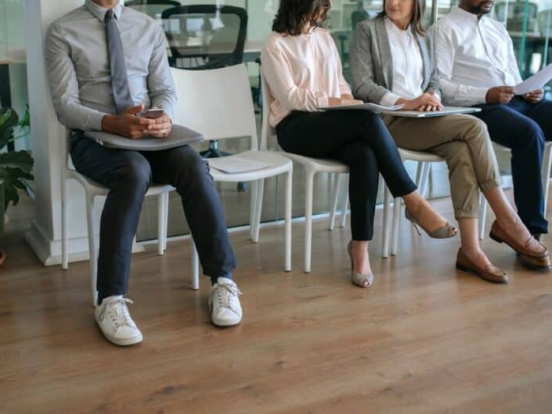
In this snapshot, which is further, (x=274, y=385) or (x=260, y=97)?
(x=260, y=97)

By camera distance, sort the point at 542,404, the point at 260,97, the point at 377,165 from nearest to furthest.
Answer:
the point at 542,404 → the point at 377,165 → the point at 260,97

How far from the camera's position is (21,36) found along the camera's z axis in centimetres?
357

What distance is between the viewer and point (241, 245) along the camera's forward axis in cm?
350

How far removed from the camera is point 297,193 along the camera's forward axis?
4.07m

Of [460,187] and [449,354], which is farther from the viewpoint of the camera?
[460,187]

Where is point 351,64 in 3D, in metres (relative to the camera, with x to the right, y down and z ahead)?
(0.32, -0.62, 3.36)

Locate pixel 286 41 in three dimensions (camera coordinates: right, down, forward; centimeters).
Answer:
(4, -67, 314)

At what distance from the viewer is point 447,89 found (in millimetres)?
3558

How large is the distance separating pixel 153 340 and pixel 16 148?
88.1 inches

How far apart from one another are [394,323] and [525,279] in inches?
29.7

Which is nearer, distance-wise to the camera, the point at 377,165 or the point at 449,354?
the point at 449,354

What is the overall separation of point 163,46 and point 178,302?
102 cm

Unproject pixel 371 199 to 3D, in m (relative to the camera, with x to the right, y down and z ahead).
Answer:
(0.37, -0.03, 3.00)

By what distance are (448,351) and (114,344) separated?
1069mm

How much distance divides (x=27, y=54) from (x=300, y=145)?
1.24 meters

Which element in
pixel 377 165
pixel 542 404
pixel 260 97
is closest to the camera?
pixel 542 404

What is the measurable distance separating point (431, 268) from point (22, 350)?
1.68 m

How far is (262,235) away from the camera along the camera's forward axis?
3.65m

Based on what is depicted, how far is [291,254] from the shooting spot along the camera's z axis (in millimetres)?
3376

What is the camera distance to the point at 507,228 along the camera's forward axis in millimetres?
3242

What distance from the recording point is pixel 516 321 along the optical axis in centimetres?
275

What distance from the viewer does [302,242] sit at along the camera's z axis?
3.56 metres
